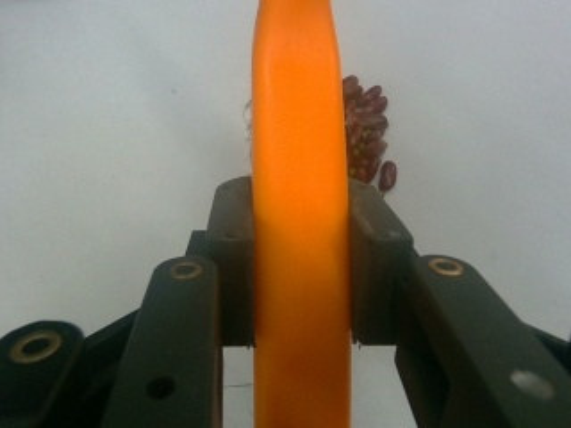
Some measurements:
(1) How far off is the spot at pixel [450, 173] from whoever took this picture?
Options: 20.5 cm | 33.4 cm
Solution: 20.5 cm
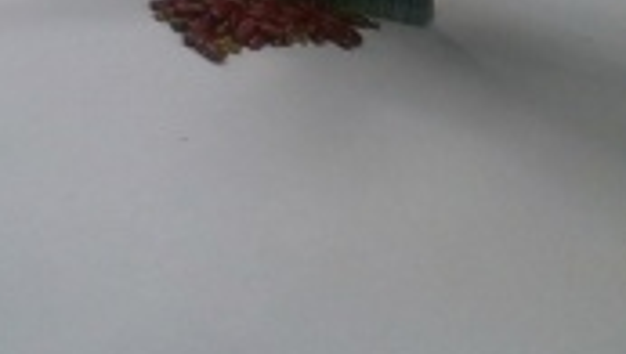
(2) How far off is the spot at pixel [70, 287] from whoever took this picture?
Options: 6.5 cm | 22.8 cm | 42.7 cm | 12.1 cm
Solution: 22.8 cm
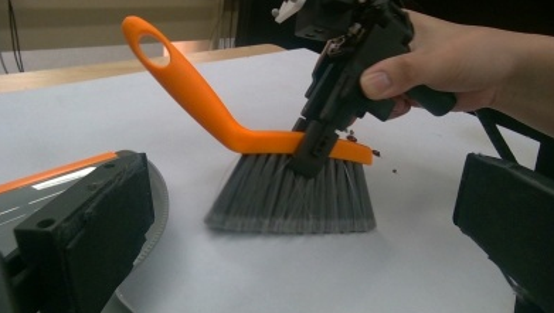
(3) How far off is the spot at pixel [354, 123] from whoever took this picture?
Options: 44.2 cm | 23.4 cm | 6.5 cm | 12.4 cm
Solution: 44.2 cm
